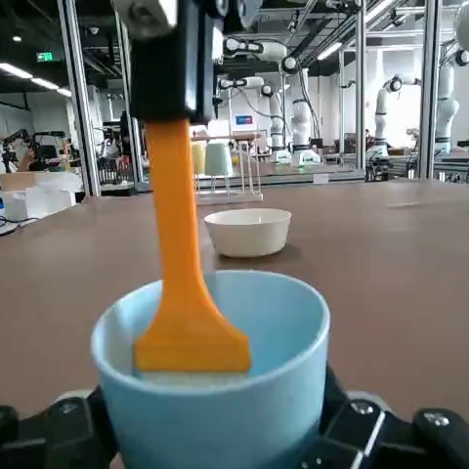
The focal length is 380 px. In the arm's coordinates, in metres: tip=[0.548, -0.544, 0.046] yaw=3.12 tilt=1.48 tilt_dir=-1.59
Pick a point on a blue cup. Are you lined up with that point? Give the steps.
Blue cup: at (250, 422)
Where the gripper would land, going straight down: (228, 362)
Offset right in the picture ≈ 0.010 m
Offset up in the picture ≈ -0.062 m
Picture right, in the arm's axes = (cos(yaw), sin(yaw)) = (cos(3.12), sin(3.12)) = (-1.000, 0.022)
Picture up, in the arm's axes = (-sin(yaw), cos(yaw)) = (-0.022, -1.000)
Move = offset right × picture right + offset up × picture up = 0.010 × (-1.000, 0.022) + (-0.062) × (-0.022, -1.000) = (-0.009, 0.062) m
Target = tip + move = (0.548, -0.544) + (-0.009, 0.062) = (0.539, -0.482) m
Length of the move = √((-0.009)² + 0.062²) = 0.063 m
Lined up (within 0.02 m)? 0.063 ≥ 0.02, so no
